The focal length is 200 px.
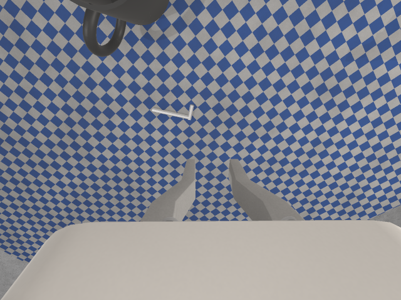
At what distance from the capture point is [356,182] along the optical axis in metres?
0.34

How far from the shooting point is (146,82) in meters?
0.27

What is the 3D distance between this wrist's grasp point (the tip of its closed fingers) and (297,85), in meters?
0.22

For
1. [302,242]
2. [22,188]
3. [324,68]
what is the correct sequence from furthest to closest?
[22,188] > [324,68] > [302,242]

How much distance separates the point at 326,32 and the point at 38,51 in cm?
35.2

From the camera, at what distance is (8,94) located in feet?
0.91

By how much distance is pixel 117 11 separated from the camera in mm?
149

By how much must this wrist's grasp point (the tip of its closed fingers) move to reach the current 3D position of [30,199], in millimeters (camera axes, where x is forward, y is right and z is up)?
(244, -309, -78)

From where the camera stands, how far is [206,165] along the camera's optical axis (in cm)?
32.8

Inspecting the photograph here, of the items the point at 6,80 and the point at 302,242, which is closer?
the point at 302,242

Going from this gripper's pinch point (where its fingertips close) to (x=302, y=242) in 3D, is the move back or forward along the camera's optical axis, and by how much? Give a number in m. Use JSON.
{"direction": "back", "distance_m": 0.071}

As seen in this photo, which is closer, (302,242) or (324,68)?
(302,242)

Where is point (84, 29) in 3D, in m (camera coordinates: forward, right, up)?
(0.159, -0.090, 0.094)

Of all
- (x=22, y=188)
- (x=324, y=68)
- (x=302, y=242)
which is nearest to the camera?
(x=302, y=242)

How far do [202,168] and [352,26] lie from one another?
0.867 ft

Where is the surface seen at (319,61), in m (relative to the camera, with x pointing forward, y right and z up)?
(0.256, 0.151, 0.113)

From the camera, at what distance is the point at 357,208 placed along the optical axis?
0.37 m

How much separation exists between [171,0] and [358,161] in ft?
1.16

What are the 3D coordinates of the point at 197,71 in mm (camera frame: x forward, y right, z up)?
(263, -4, 102)

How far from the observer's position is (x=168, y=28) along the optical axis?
0.791 ft

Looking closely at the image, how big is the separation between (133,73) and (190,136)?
0.11 m

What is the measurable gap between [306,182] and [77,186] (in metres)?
0.39

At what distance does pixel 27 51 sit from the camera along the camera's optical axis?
252mm

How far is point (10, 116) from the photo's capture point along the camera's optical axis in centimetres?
29.1

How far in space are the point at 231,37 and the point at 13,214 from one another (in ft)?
1.58

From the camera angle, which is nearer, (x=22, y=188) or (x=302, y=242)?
(x=302, y=242)

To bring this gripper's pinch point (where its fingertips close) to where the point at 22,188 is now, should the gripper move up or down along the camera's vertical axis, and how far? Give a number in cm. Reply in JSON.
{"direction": "down", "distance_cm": 5.5}
